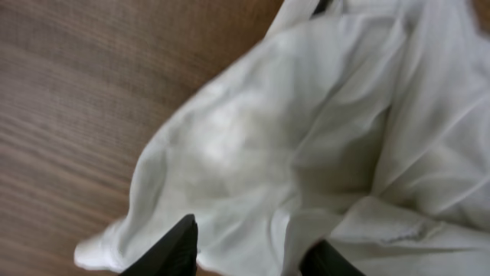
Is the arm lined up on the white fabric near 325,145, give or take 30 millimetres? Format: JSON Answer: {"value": false}
